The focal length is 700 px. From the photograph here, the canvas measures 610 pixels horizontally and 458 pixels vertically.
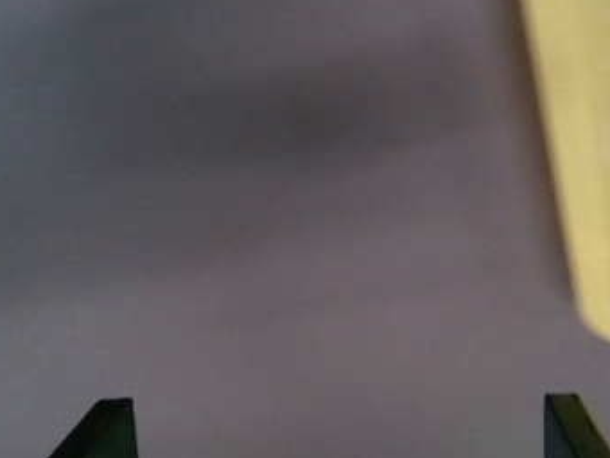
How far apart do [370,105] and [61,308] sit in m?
0.203

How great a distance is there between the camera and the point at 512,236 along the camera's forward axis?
12.27 inches

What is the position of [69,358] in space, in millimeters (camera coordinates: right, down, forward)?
(-127, 69, 406)

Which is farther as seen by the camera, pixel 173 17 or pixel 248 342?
pixel 248 342

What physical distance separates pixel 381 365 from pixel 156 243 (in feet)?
0.447

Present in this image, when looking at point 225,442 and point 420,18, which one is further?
point 225,442

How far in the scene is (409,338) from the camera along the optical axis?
0.366 metres

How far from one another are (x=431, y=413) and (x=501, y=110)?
207 millimetres

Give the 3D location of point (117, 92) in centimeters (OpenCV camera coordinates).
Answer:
(-7.5, -5.5, 28.6)

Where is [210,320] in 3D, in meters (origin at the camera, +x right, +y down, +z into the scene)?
(-0.047, 0.046, 0.373)

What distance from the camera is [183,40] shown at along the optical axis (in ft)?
0.872

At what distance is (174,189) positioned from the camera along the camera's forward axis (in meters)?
0.317

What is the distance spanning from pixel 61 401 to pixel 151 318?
0.100m

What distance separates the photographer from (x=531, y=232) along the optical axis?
309 mm

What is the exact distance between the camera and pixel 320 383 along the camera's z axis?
0.399m

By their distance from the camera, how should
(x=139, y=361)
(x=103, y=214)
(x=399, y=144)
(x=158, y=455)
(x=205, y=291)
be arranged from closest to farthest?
1. (x=399, y=144)
2. (x=103, y=214)
3. (x=205, y=291)
4. (x=139, y=361)
5. (x=158, y=455)

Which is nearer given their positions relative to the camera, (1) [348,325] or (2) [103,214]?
(2) [103,214]

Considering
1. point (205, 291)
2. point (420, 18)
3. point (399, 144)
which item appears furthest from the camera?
point (205, 291)

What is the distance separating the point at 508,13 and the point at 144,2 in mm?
134

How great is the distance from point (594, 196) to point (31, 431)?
0.366 meters

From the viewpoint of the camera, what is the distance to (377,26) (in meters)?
0.251

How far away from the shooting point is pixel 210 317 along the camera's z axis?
37.1cm

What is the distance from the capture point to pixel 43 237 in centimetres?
34.6
